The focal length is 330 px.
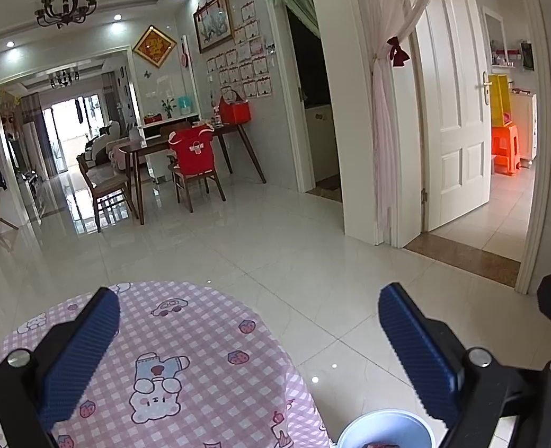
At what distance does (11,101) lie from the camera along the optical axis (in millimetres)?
3537

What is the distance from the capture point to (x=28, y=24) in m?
2.500

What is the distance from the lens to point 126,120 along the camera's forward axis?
181.26 inches

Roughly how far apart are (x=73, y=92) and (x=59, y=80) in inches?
13.21

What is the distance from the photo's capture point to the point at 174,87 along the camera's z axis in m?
4.240

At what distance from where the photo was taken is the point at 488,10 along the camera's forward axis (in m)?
2.436

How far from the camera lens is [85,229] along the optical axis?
3036mm

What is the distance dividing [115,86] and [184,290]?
17.212 feet

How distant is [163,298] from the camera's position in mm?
574

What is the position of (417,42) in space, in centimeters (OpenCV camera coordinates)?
(83.3, -100.3, 152.3)

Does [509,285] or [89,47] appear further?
[89,47]

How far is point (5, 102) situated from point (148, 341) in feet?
16.563

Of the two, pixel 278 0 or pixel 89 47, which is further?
pixel 89 47

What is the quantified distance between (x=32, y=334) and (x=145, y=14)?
4611 millimetres

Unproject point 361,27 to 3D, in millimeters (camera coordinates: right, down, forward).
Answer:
(480, -1028, 1471)

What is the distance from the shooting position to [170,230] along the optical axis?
8.872ft

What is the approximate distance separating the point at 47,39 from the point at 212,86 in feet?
8.019

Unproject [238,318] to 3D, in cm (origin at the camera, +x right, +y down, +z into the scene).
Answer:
(-5.7, 15.0, 49.9)

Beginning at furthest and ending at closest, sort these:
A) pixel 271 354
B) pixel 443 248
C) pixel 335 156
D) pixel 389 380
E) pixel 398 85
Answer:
1. pixel 335 156
2. pixel 443 248
3. pixel 398 85
4. pixel 389 380
5. pixel 271 354

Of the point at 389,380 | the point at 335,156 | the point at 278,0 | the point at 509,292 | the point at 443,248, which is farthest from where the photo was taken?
the point at 335,156

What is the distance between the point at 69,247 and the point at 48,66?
2591 mm

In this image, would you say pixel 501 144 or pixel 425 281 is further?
pixel 501 144

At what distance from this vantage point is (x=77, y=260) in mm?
2381
